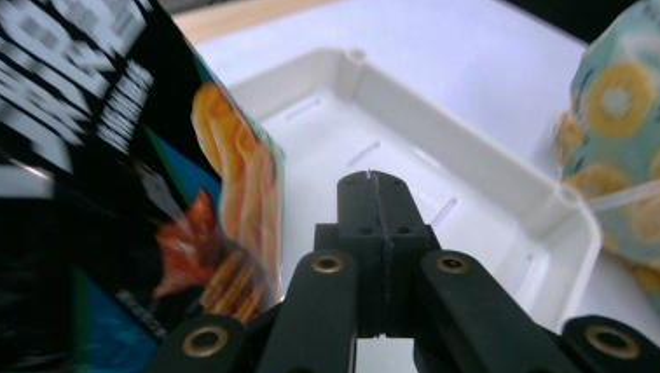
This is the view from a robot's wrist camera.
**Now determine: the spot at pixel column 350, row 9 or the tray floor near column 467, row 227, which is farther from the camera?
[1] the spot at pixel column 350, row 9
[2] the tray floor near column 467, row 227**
1

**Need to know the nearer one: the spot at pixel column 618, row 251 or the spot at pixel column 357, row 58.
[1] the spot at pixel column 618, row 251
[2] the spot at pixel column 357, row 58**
1

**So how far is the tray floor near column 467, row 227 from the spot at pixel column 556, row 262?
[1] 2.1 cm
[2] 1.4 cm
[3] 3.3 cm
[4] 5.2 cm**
4

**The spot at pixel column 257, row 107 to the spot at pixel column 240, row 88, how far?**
2.5 cm

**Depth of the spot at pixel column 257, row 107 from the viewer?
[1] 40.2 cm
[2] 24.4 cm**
2

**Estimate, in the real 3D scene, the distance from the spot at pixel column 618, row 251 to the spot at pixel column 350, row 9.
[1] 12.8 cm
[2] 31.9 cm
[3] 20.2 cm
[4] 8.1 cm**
2

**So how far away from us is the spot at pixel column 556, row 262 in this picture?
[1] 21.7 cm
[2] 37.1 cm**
1

